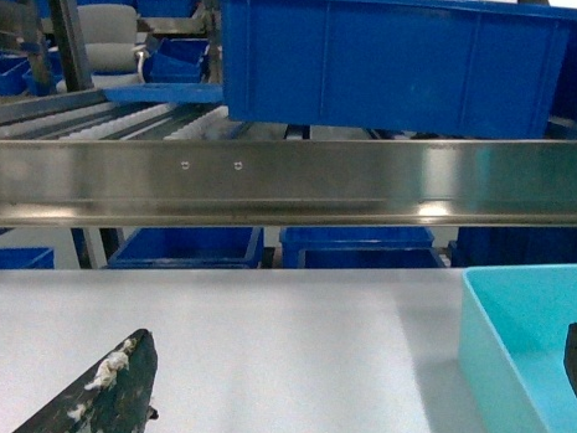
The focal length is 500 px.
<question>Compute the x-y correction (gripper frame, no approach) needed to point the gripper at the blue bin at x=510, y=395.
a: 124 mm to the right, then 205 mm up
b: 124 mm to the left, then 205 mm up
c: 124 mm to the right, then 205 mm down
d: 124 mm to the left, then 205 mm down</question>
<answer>c</answer>
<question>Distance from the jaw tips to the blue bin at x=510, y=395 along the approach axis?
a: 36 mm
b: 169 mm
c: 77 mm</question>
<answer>b</answer>
